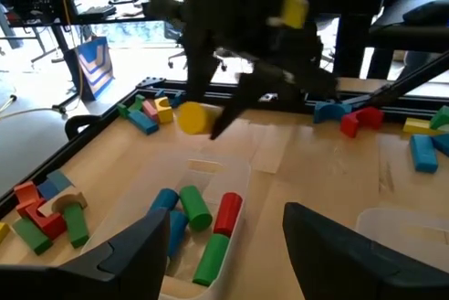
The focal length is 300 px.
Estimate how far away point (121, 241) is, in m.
0.07
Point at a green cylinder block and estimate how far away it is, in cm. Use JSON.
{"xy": [213, 256], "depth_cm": 32.7}
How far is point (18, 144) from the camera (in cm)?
248.8
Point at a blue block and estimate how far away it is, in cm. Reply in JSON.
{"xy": [420, 142], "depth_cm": 45.1}
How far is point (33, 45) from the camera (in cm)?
390.6
